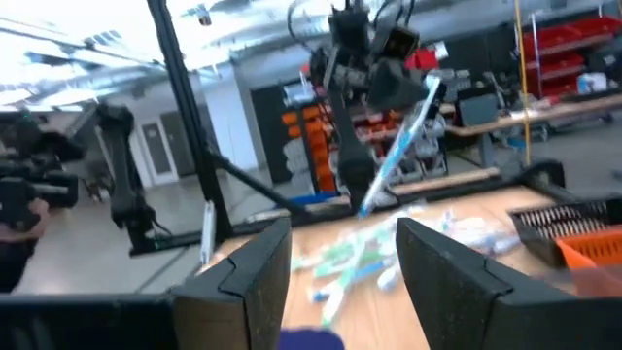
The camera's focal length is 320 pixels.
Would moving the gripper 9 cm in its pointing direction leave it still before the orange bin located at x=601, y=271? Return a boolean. True
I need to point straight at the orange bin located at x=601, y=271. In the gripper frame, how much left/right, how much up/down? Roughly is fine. 0.24 m to the right, 0.11 m down.
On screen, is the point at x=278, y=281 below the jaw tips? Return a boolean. True.
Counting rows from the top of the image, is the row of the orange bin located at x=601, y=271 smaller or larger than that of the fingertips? Larger.
